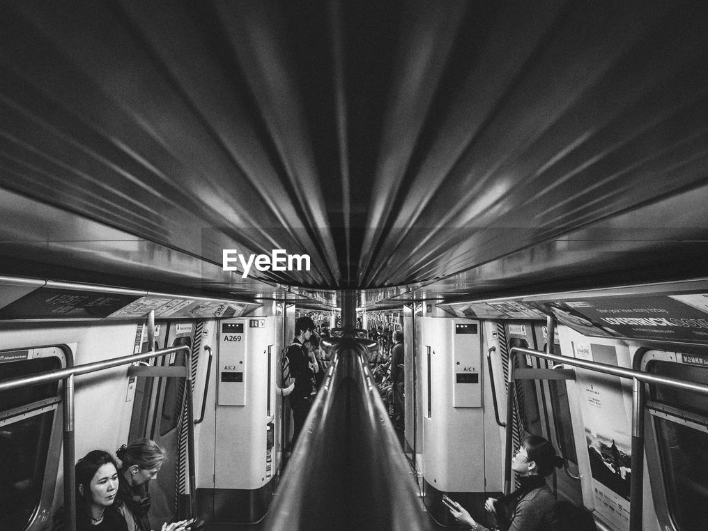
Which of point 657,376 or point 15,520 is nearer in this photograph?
point 657,376

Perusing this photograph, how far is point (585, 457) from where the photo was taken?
4.08m

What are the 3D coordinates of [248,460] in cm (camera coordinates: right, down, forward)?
(-151, 276, 513)

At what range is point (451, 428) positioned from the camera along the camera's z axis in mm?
5335

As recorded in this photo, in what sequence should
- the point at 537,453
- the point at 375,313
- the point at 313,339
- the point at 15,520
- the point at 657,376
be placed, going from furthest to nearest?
1. the point at 375,313
2. the point at 313,339
3. the point at 537,453
4. the point at 15,520
5. the point at 657,376

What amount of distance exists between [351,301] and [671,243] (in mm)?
8613

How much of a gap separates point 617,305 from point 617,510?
2.59 meters

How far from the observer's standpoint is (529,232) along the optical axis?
161 centimetres

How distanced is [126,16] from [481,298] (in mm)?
3699

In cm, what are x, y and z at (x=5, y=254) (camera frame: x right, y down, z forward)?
(-152, -5, 150)

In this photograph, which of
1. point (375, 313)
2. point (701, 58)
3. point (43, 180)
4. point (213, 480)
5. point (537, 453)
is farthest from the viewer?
point (375, 313)

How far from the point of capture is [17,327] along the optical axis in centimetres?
224

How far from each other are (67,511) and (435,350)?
469 cm

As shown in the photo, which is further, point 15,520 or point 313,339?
point 313,339

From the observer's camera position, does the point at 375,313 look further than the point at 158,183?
Yes

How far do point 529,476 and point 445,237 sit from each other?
303 cm

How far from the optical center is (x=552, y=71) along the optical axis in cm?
62

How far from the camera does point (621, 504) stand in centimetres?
358

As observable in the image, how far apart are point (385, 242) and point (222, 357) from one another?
166 inches

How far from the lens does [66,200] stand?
1087mm

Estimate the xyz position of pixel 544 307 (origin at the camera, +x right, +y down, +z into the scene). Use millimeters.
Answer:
(1581, 351, 3144)

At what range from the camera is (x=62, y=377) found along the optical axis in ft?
5.94

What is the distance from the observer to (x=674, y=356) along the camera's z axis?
281cm
